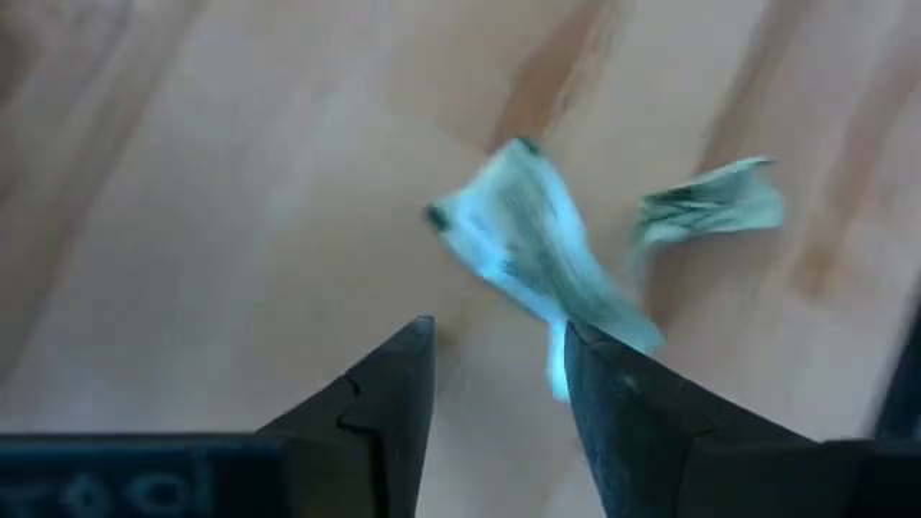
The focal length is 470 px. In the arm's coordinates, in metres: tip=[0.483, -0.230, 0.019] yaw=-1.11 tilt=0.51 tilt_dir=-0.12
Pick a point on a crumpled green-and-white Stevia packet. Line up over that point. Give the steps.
Crumpled green-and-white Stevia packet: pixel (533, 258)
Where the gripper would land: (494, 341)
Gap right in the picture: about 0.005 m
Gap up in the picture: about 0.020 m
Picture right, in the arm's axes = (cos(yaw), sin(yaw)) = (cos(-1.11), sin(-1.11)) = (0.445, -0.896)
Picture up, in the arm's axes = (-sin(yaw), cos(yaw)) = (0.896, 0.445)
Move = gap right * picture right + gap up * picture up = 0.005 * (0.445, -0.896) + 0.020 * (0.896, 0.445) = (0.020, 0.004) m
Goal = tip + move = (0.483, -0.230) + (0.020, 0.004) = (0.503, -0.226) m
Length of the move = sqrt(0.020^2 + 0.004^2) = 0.02040 m
Lined up before moving (within 0.02 m)? 0.02040 >= 0.02, so no
